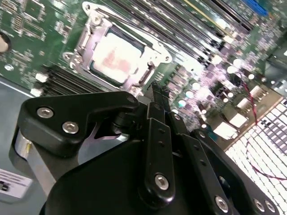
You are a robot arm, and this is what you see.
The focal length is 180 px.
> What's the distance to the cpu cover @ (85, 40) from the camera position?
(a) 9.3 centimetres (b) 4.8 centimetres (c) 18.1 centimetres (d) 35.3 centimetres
c
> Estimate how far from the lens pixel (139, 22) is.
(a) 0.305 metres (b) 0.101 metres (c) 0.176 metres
c
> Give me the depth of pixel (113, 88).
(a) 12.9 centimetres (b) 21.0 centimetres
b
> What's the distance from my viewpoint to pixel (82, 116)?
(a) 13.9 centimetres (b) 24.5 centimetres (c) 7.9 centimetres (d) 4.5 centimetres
c
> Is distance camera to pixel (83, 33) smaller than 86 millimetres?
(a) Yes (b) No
b
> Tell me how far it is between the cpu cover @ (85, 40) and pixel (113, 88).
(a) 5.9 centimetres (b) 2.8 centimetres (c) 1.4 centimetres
a
